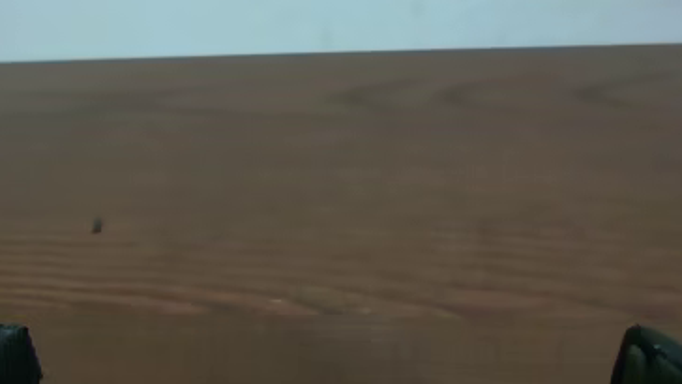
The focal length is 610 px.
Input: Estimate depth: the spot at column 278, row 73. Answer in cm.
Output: about 57.1cm
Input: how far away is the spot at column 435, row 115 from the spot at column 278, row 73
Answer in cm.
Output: about 16.4cm
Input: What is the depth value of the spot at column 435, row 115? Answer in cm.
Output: about 49.4cm
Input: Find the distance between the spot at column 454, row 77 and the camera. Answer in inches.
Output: about 21.6in
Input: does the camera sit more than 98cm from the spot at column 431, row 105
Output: no
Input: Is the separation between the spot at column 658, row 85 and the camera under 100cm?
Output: yes
